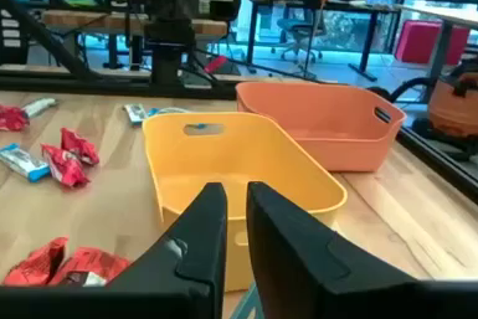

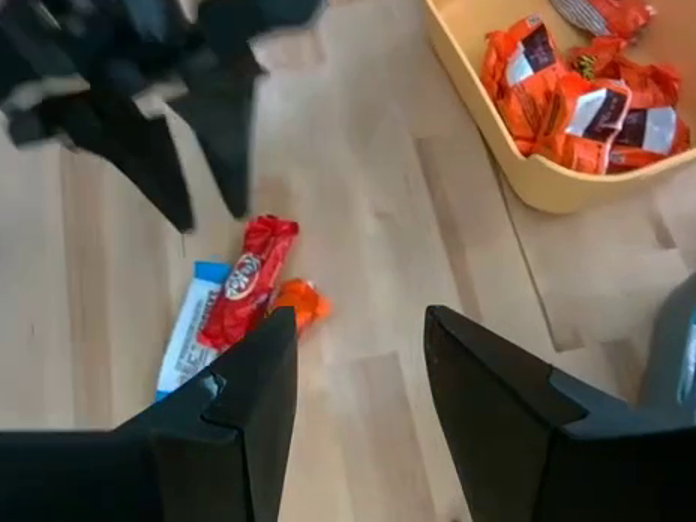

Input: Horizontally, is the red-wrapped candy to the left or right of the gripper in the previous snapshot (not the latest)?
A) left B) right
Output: A
